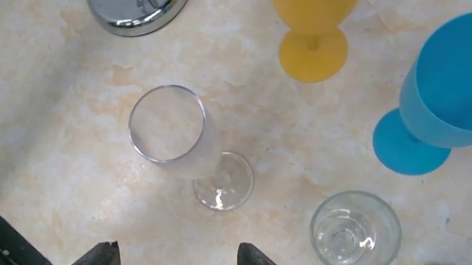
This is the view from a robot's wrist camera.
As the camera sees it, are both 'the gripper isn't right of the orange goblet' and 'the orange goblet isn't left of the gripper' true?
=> yes
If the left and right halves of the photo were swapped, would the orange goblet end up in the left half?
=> yes
